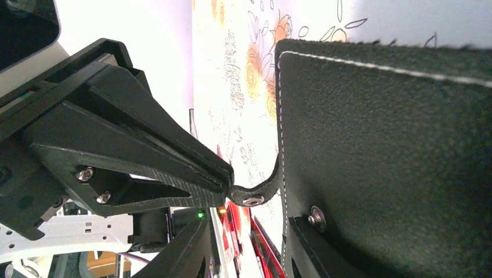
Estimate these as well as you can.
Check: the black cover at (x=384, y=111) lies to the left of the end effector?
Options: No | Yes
No

